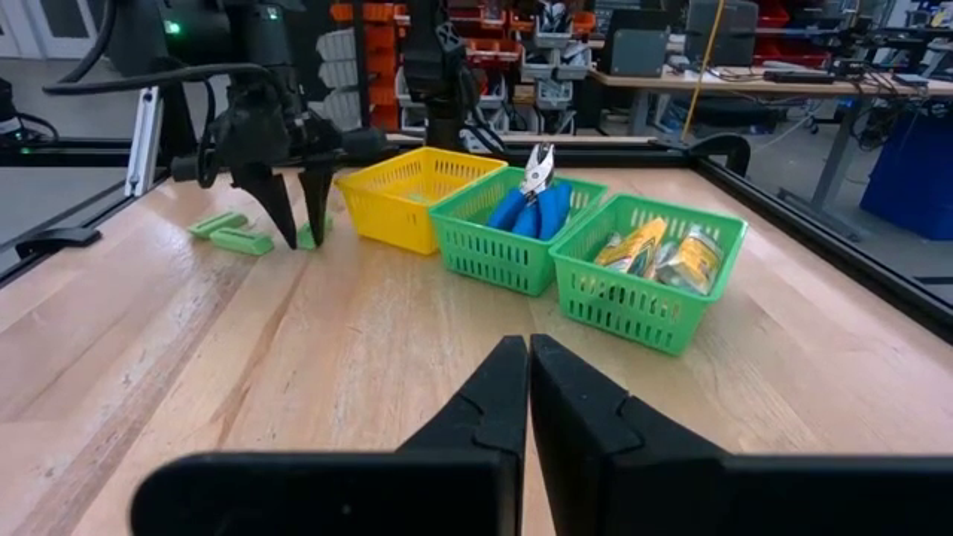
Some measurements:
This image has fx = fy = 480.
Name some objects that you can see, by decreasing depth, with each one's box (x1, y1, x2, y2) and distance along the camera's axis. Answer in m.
1. black monitor: [685, 0, 758, 67], 2.682 m
2. wooden desk: [590, 67, 953, 241], 2.630 m
3. orange storage bin: [573, 12, 597, 34], 2.035 m
4. blue handled pliers: [488, 143, 572, 241], 0.413 m
5. green plastic basket: [430, 167, 608, 296], 0.388 m
6. yellow snack bag: [594, 217, 667, 277], 0.348 m
7. yellow snack bag: [655, 225, 724, 295], 0.346 m
8. wooden desk: [0, 168, 953, 536], 0.325 m
9. green plastic basket: [551, 195, 748, 354], 0.317 m

